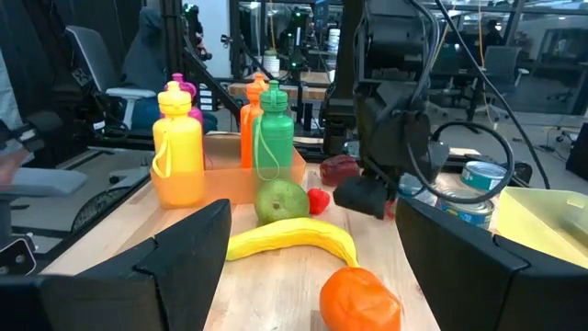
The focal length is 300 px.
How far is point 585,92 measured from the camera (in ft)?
14.051

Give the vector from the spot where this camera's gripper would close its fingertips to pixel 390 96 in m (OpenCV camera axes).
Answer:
(0.086, -0.084, 0.188)

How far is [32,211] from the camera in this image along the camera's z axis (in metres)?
1.925

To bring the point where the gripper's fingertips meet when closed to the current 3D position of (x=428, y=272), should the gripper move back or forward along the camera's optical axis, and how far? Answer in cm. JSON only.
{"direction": "back", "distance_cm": 2.2}

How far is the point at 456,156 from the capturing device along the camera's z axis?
719 mm

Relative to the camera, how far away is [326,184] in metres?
0.590

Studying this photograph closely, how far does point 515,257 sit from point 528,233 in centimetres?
43.5

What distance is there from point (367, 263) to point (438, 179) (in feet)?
1.117

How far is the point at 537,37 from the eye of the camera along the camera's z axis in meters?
4.170

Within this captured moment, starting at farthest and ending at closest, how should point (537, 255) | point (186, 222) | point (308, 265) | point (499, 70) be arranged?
1. point (499, 70)
2. point (308, 265)
3. point (186, 222)
4. point (537, 255)

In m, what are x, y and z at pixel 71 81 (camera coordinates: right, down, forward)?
(-0.486, -0.177, 0.648)

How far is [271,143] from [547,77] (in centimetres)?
540.3

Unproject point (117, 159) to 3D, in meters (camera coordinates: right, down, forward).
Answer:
(-1.664, -0.027, 2.815)

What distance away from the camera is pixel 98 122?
722 millimetres

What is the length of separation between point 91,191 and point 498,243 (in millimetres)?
2680

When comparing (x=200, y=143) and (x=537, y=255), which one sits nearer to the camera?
(x=537, y=255)

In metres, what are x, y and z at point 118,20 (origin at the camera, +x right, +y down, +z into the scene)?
(-1.766, -1.438, 3.006)

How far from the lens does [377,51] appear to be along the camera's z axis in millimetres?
323

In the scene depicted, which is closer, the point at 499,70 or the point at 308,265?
the point at 308,265

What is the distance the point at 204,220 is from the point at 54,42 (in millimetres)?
746

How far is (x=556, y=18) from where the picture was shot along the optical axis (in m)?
4.122

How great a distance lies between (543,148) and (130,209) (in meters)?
4.465

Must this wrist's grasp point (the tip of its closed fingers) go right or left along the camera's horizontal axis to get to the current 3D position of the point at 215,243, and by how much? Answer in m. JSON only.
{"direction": "left", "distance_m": 0.034}

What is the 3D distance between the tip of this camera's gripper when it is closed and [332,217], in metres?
0.386

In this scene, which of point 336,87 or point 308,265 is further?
point 336,87

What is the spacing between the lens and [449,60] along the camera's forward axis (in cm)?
379.3

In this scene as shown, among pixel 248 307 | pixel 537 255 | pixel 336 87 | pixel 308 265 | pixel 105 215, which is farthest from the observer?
pixel 336 87
